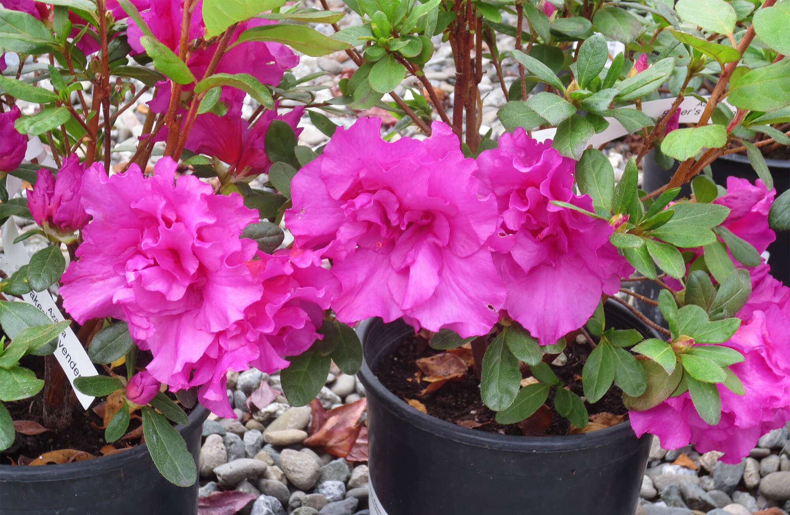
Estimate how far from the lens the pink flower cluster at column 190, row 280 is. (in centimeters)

49.5 cm

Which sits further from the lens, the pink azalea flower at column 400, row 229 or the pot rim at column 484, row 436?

the pot rim

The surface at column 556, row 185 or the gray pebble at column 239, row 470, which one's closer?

the surface at column 556, row 185

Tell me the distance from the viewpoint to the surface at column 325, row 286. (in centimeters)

51.9 cm

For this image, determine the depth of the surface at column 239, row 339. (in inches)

19.7 in

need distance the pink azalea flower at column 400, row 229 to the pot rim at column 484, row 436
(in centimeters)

13.6 cm

